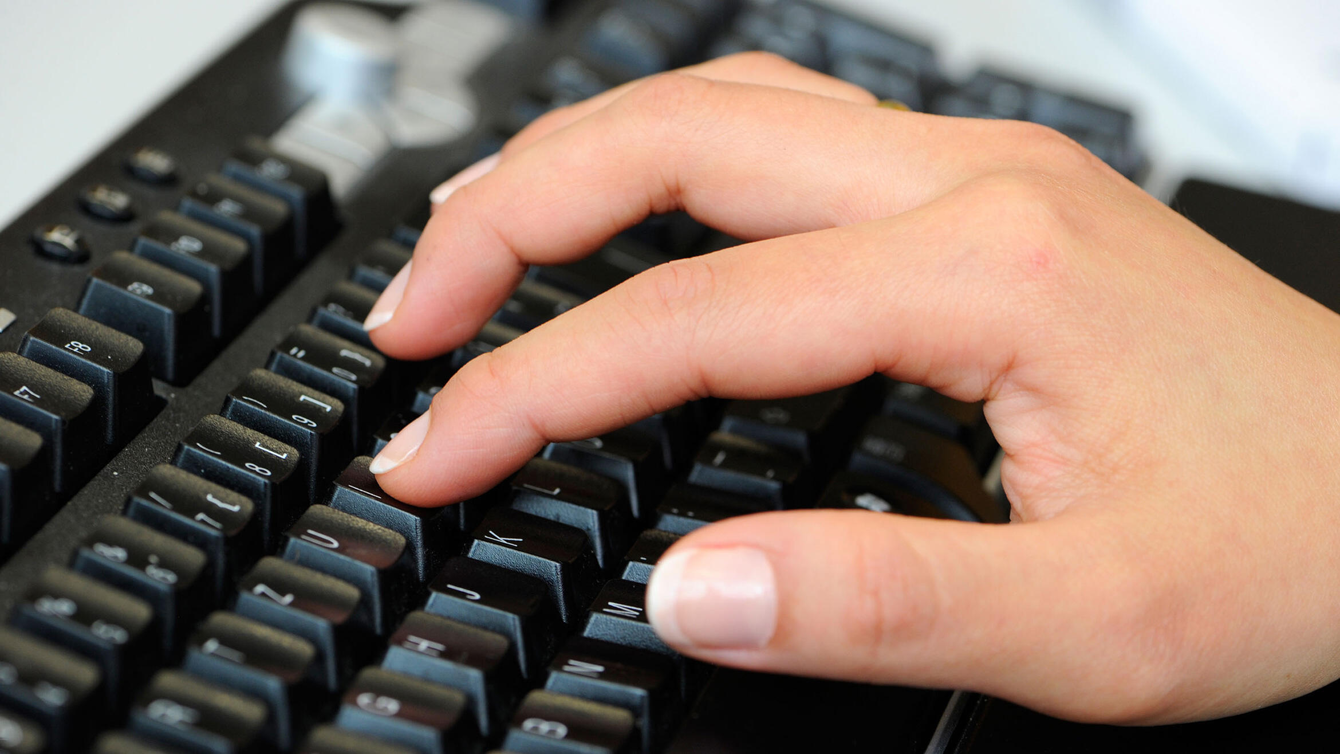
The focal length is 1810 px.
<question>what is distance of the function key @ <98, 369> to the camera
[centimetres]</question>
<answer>Its depth is about 20.6 cm.</answer>
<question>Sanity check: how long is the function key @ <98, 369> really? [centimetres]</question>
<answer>close to 1.7 cm</answer>
